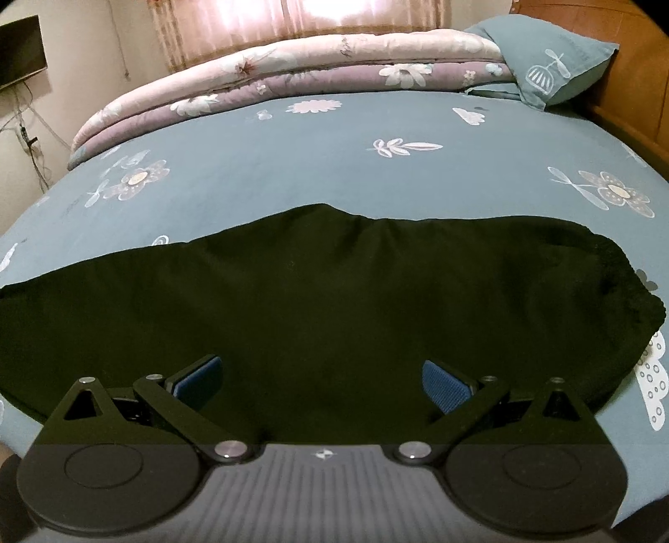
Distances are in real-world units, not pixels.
Euclidean distance the point at [380, 523] to the point at [175, 177]:
62.1 cm.
the point at [509, 351] ↔ the point at [218, 440] distance:
20.3 cm.
the point at [63, 274] depth from viewpoint:
33.0 cm.
viewer distance to the point at [176, 224]:
39.2 cm.
depth at the point at [509, 351]:
19.2 cm.
more distant of the point at [218, 440] / the point at [175, 177]:
The point at [175, 177].
closer to viewer the point at [318, 356] vs the point at [380, 523]:
The point at [380, 523].
